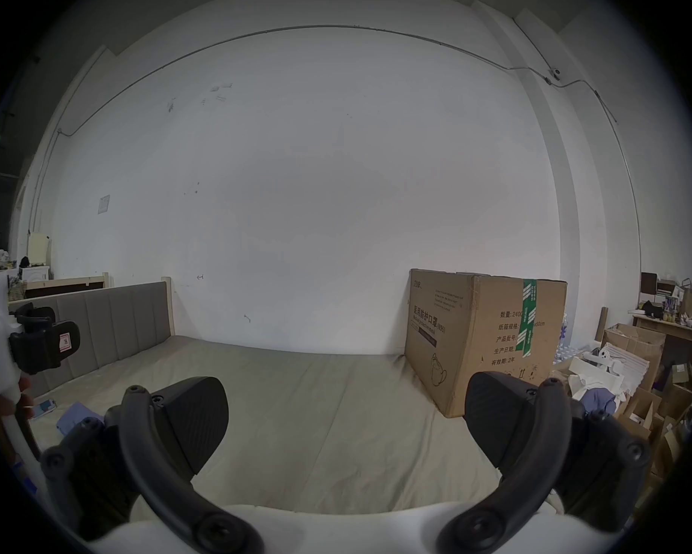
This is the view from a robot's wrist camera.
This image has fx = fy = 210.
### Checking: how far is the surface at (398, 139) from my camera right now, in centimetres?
111 centimetres

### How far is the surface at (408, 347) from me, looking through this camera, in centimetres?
113 centimetres

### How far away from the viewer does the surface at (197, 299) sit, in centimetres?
113 centimetres

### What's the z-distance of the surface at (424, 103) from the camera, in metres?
1.10 metres

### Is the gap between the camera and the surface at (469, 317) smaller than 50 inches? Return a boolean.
true

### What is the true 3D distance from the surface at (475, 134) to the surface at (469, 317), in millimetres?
1370 millimetres

